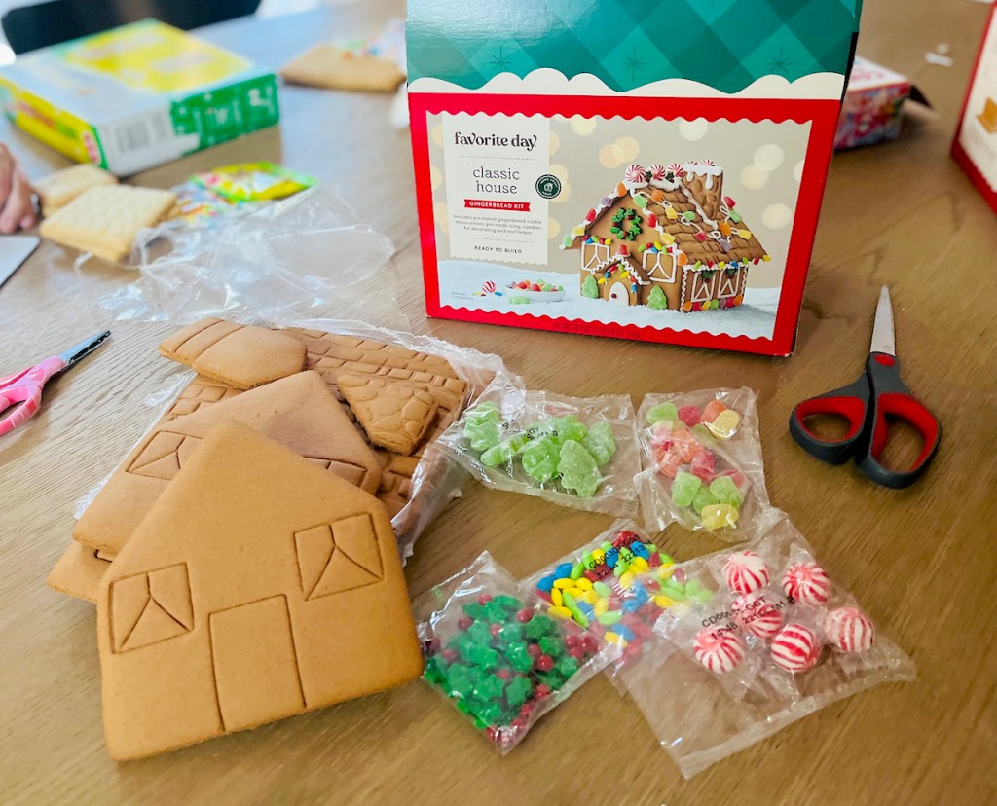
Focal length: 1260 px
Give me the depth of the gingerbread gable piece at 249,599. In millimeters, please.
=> 582 millimeters
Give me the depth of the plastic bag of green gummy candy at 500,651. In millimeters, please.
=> 604 millimeters
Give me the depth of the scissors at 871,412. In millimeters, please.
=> 713 millimeters
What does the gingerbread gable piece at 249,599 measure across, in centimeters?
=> 15.7 centimeters
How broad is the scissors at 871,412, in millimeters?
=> 80 millimeters
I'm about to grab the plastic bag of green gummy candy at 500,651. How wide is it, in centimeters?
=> 8.2 centimeters
